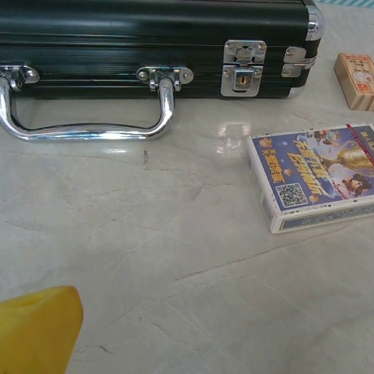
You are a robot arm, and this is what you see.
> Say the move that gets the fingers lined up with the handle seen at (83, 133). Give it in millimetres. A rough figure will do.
left: 90 millimetres and up: 21 millimetres
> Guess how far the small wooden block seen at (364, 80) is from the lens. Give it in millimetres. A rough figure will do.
241 millimetres
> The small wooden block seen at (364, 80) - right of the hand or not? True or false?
true
